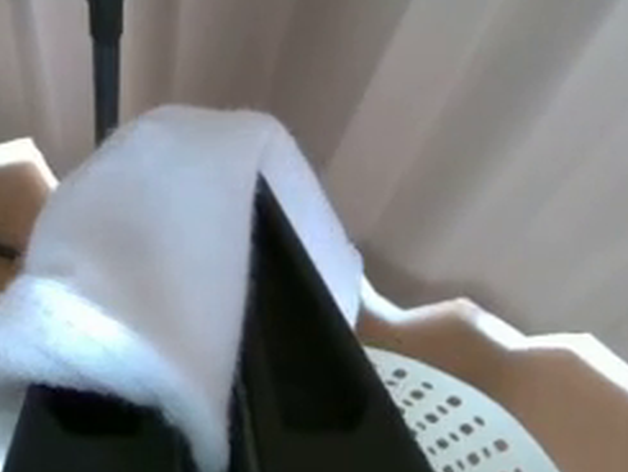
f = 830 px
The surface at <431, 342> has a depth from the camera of 1.45 metres.
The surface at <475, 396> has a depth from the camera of 1.05 metres.
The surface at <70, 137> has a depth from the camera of 1.27 metres.
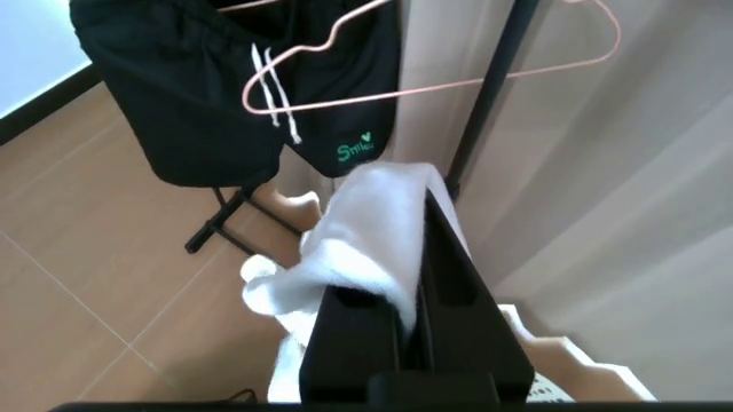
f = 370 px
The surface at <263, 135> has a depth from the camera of 0.74 metres.
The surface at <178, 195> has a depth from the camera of 1.49 metres.
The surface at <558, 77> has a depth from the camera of 0.57 metres.
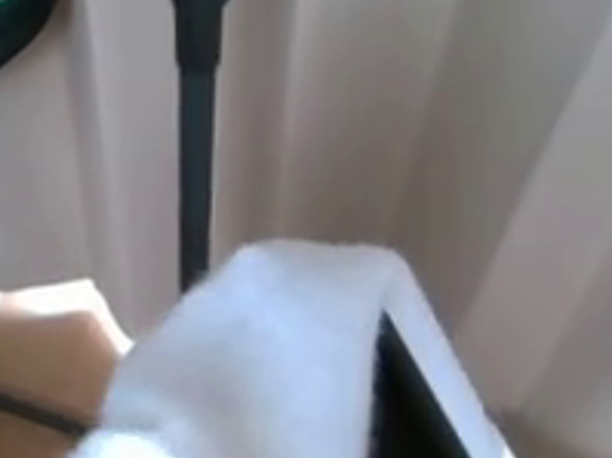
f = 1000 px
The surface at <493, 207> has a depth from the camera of 0.96 metres.
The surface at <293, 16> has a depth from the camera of 0.85 metres.
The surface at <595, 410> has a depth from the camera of 1.14 metres.
